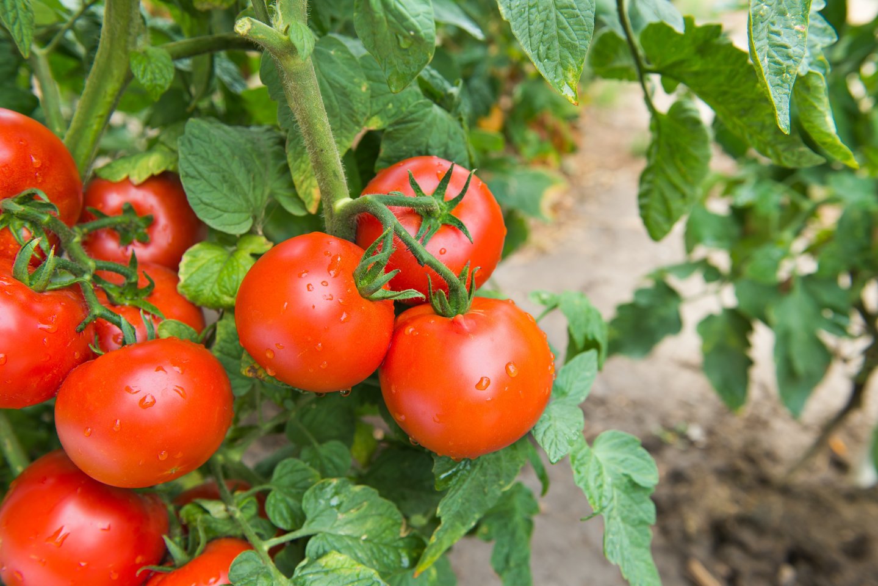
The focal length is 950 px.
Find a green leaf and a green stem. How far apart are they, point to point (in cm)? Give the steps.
Green leaf: pixel (724, 86), depth ≈ 41.8 cm
Green stem: pixel (305, 107), depth ≈ 34.3 cm
Difference across the image ≈ 17.5 cm
Depth difference = 41.8 - 34.3 = 7.5 cm
Distance = √(difference across the image² + depth difference²) = √(17.5² + 7.5²) = 19.0 cm
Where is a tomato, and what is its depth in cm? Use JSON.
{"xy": [145, 412], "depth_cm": 33.7}
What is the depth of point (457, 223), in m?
0.349
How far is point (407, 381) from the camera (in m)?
0.345
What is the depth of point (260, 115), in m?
0.483
